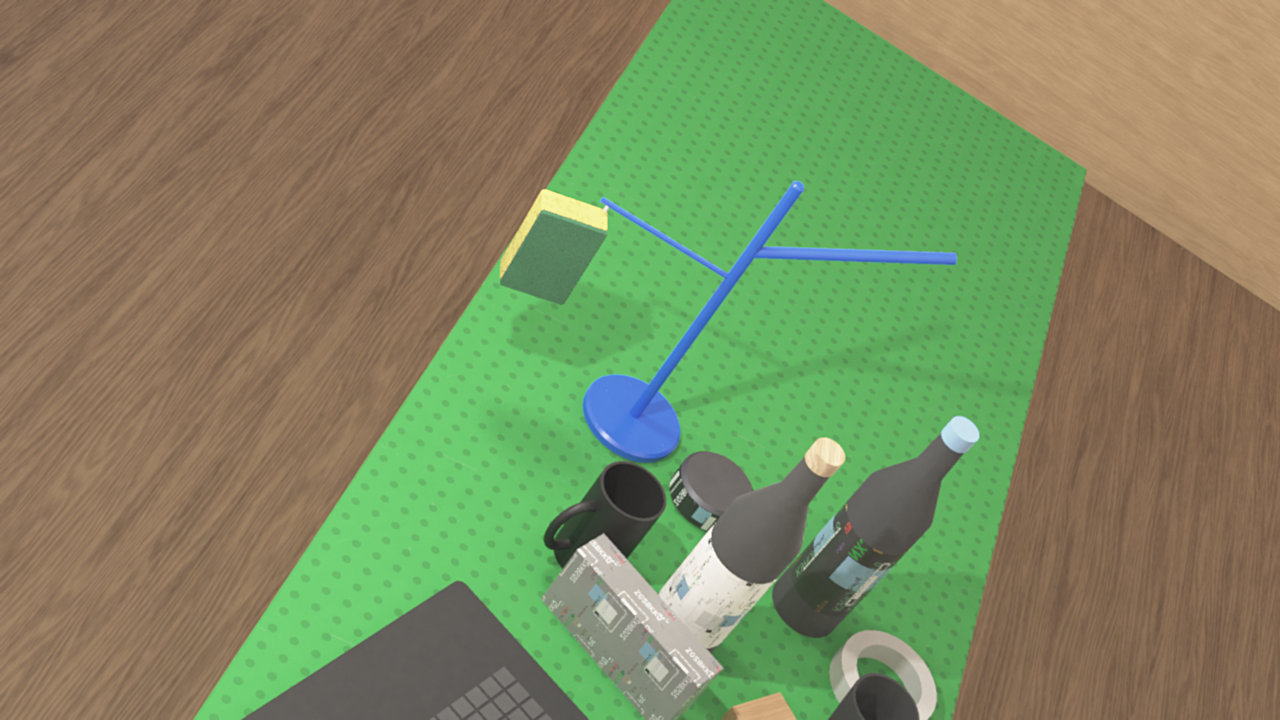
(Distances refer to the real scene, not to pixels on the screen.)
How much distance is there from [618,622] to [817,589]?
9.49 inches

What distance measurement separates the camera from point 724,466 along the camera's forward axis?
78.94 inches

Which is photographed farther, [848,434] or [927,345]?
[927,345]

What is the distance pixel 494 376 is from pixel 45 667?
3.136 feet

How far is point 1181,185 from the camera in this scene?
4.592m

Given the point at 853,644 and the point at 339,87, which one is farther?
the point at 339,87

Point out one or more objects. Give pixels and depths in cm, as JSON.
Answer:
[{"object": "mug", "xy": [609, 512], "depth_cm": 179.5}, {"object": "bottle", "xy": [748, 549], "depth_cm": 172.0}]

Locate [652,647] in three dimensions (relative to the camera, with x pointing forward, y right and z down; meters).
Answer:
(1.749, 0.011, 0.261)

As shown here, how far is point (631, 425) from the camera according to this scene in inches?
79.25

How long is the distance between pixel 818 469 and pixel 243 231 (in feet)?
5.991

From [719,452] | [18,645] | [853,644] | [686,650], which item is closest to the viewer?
[686,650]

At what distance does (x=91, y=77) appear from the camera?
10.969 feet

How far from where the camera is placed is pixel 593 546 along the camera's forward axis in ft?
5.841

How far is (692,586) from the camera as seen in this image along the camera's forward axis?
1.779 metres

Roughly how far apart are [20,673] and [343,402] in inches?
29.43

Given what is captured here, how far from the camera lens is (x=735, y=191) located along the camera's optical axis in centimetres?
239.1

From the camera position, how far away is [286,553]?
113.22 inches

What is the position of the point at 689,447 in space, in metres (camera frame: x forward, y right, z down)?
(2.053, 0.053, 0.093)
